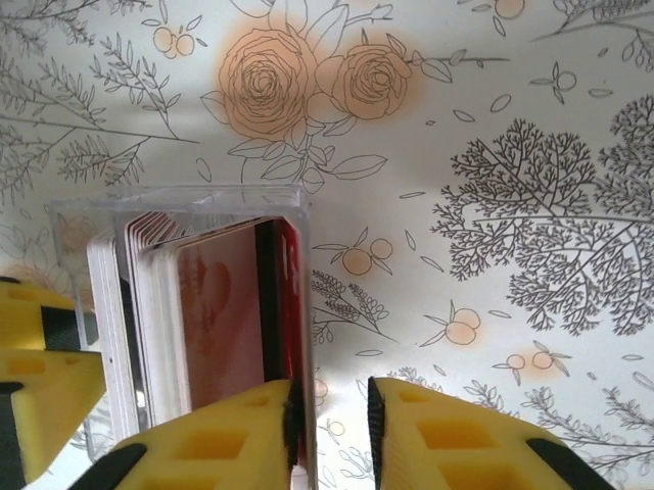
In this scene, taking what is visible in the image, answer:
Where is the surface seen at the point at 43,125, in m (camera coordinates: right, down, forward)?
(-0.134, -0.056, 0.185)

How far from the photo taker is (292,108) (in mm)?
153

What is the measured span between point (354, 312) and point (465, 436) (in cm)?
9.4

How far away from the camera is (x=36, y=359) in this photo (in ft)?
0.44

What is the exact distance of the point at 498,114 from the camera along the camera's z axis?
0.13 metres

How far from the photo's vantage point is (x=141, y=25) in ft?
0.53

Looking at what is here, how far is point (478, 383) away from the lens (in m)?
0.15

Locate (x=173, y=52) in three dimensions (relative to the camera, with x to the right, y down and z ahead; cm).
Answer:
(-6.4, -7.8, 16.1)

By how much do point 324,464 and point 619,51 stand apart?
0.19m

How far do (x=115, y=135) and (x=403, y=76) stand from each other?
0.414 feet

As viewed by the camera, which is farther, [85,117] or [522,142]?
[85,117]

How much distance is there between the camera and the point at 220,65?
0.16 metres

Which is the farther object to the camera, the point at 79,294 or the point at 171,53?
the point at 79,294

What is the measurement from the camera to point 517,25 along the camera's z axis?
128 mm

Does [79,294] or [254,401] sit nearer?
[254,401]

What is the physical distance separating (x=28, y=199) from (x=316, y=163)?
0.15 meters

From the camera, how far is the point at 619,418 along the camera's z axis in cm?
14.3
